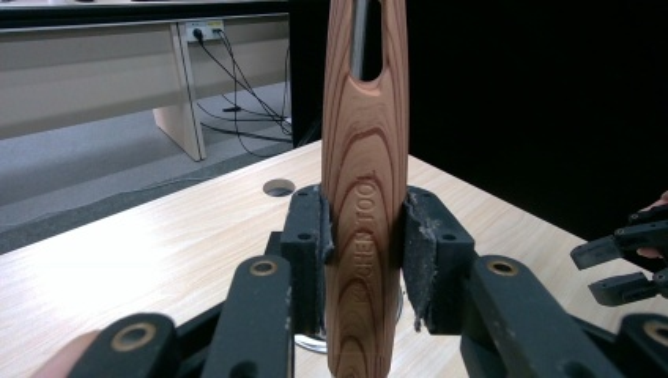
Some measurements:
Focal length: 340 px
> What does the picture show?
A black gripper holds a brown wood-grain handle upright over a light wooden table.
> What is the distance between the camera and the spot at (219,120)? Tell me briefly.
89.0 inches or so.
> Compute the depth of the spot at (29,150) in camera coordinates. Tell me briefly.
About 72.4 inches from the camera.
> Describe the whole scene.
A dark gripper holds a wood-grain handle with raised lettering above a light wood tabletop that has a round hole in it. Part of another black gripper is visible at the right, in front of a black background. At the upper left are another desk, a power outlet with black cables and a grey floor.
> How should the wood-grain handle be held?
Firmly, by its flat sides
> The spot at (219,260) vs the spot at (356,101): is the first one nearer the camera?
no
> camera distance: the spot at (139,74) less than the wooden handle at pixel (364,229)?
no
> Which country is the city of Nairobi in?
Kenya
